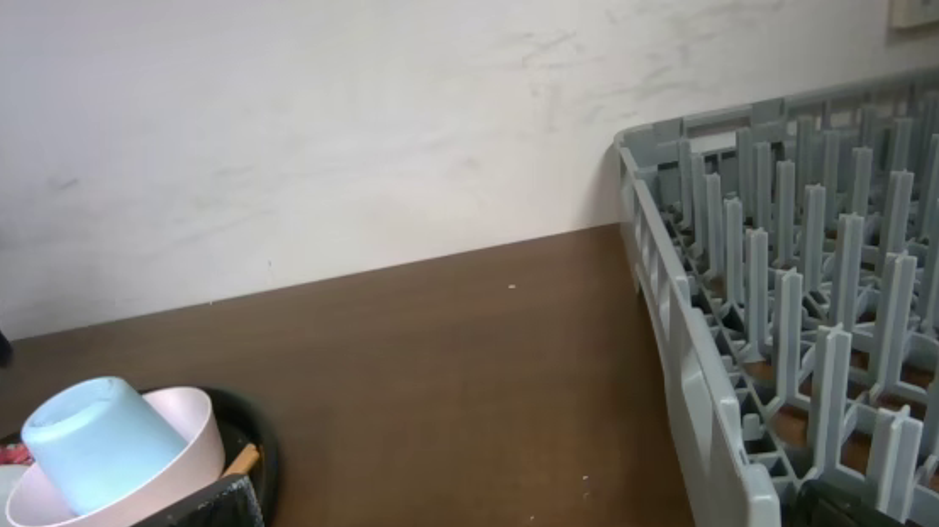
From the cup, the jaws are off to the right as seen in the photo.
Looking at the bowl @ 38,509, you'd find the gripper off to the right in this shot.
